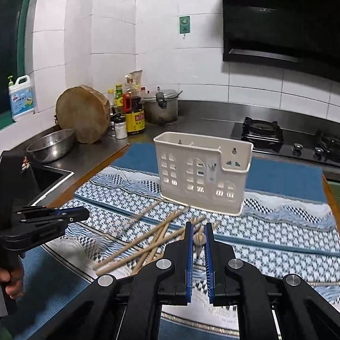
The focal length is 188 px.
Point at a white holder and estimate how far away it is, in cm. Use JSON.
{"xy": [203, 169], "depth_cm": 35.1}
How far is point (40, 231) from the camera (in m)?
0.141
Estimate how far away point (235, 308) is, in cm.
22.1
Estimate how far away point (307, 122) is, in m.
0.968
